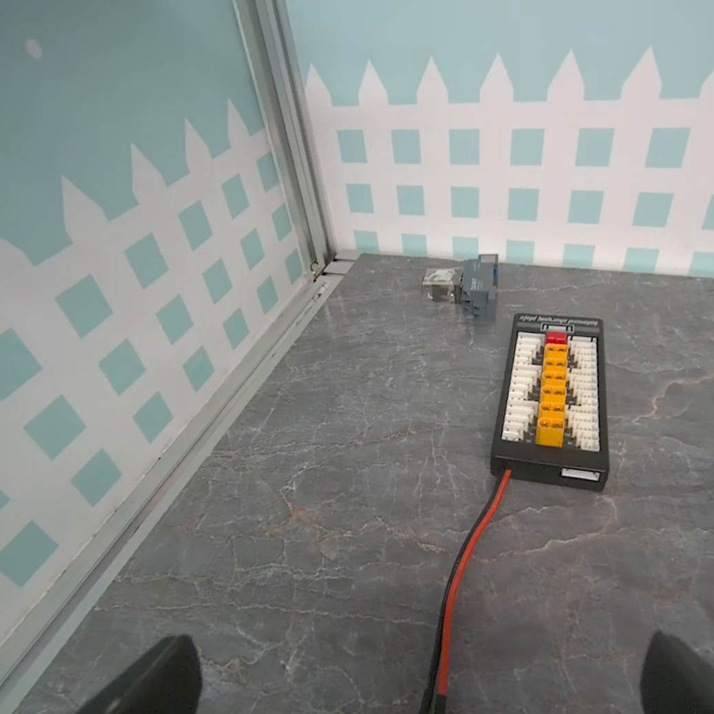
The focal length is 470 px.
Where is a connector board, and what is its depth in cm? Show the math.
Pixel: (549, 440)
Edges: (502, 392), (605, 405)
Size in pixels = √((605 - 502)² + (405 - 392)²) = 104 px
Actual size ≈ 6.5 cm
Depth = focal length · actual size / size in pixels = 470 · 6.5 / 104 = 29.4 cm
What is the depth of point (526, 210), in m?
0.472
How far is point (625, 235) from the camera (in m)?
0.459
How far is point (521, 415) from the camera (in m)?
0.295
